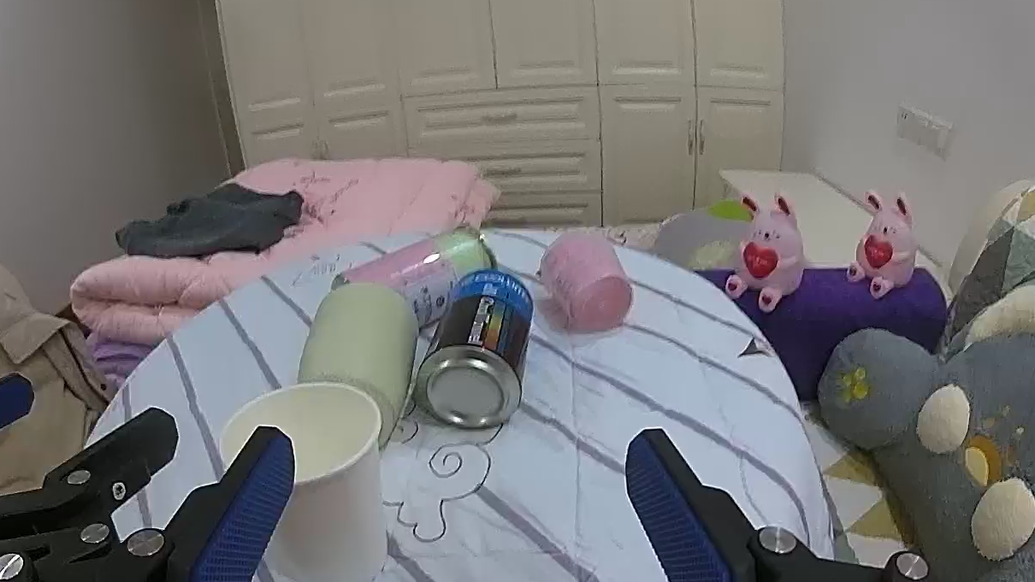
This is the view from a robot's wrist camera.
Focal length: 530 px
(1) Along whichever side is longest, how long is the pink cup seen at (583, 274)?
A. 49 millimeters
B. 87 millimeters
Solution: B
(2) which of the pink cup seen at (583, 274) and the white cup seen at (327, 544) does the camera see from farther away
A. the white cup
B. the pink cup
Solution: B
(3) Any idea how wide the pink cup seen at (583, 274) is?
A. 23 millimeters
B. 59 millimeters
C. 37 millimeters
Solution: B
